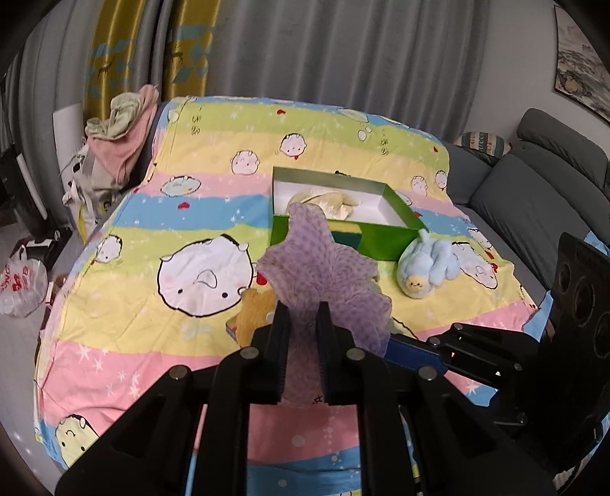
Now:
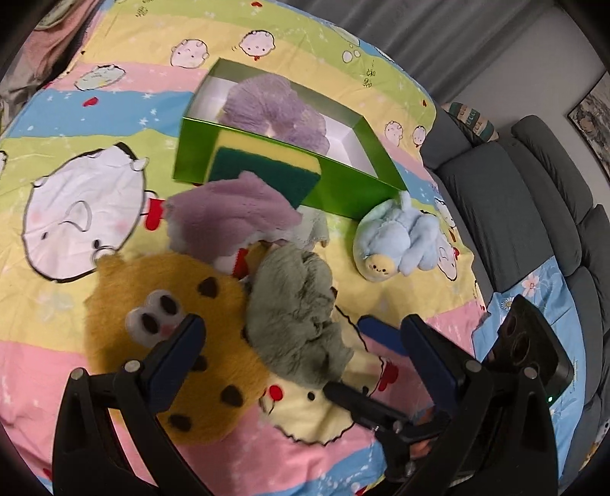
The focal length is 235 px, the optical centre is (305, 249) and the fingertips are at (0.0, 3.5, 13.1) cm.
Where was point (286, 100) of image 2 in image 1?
[329, 188]
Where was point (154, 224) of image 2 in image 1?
[263, 281]
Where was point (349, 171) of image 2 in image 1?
[386, 228]
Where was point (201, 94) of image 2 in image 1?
[274, 196]
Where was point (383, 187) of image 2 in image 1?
[410, 232]
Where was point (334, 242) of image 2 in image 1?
[384, 278]
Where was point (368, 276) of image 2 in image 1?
[411, 294]
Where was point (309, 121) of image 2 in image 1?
[348, 200]
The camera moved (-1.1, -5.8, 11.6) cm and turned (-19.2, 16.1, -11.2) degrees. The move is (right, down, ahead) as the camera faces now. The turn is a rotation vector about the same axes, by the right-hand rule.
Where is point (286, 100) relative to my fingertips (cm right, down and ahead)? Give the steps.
Same point in image 1: (329, 188)
Lens distortion: too large to triangulate
Depth by eye ≈ 21.0 cm
Right of the camera ≈ -2.0 cm
Down from the camera ≈ -15.7 cm
From the fingertips = (right, down, depth) − fingertips = (-2.0, -15.7, 21.0) − (0.0, 3.5, 13.1) = (-2.0, -19.2, 7.9) cm
If I closed now, would that point be between the fingertips? no
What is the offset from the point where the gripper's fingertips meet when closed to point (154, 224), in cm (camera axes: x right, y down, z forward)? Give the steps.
Same point in image 1: (263, 281)
Lens distortion: too large to triangulate
Depth by eye ≈ 17.7 cm
Right of the camera ≈ -13.5 cm
Down from the camera ≈ -2.3 cm
From the fingertips = (right, down, depth) − fingertips = (-13.5, -2.3, 17.7) − (0.0, 3.5, 13.1) = (-13.5, -5.8, 4.6) cm
If I closed now, would that point be between the fingertips? no
